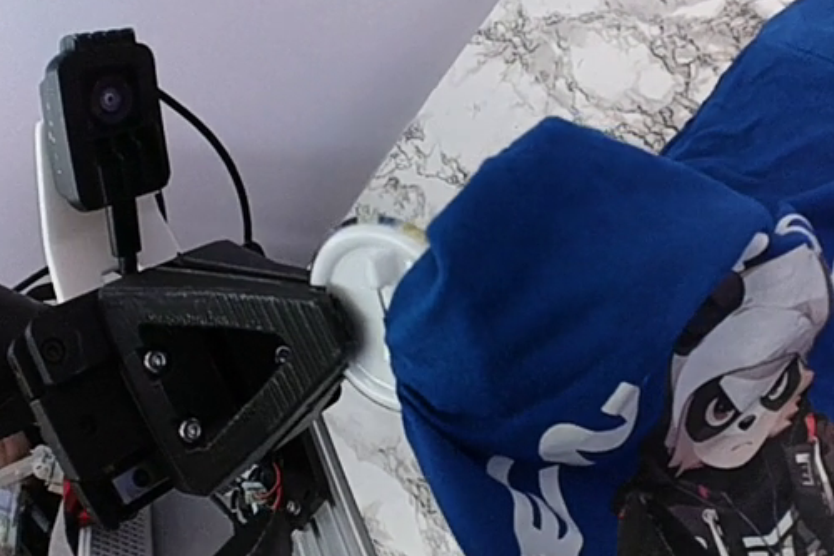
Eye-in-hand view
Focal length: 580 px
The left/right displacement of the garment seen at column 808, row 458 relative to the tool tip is 0.143 meters right.
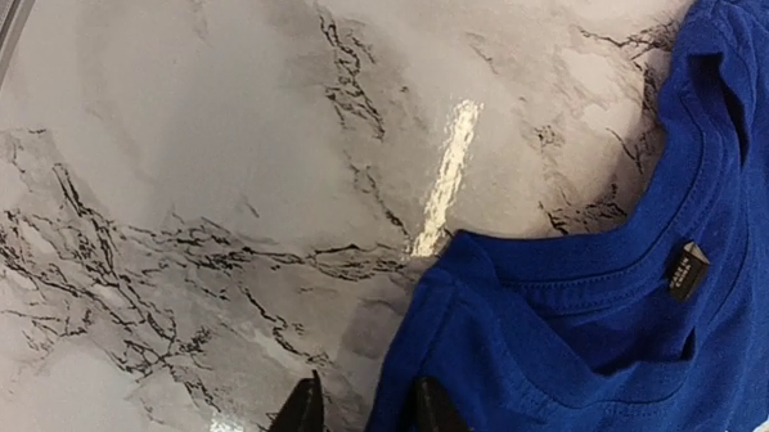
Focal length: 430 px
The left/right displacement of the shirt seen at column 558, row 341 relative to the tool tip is 0.055 meters right.
